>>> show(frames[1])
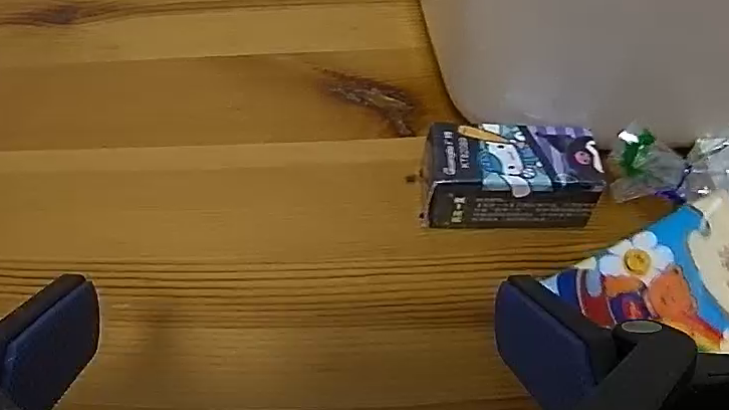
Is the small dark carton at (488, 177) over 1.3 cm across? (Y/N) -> Y
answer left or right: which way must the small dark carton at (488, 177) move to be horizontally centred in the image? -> Left
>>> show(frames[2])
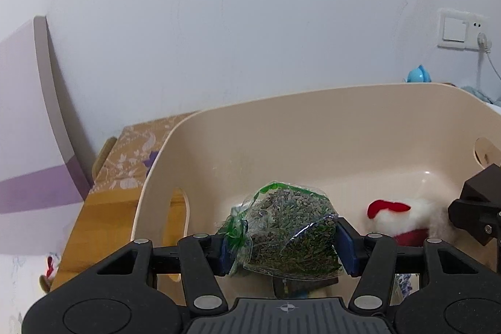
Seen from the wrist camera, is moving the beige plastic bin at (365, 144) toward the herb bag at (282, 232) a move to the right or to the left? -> Left
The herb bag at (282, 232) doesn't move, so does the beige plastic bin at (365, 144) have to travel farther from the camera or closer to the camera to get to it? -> Closer
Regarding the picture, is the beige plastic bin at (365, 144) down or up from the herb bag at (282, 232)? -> Up
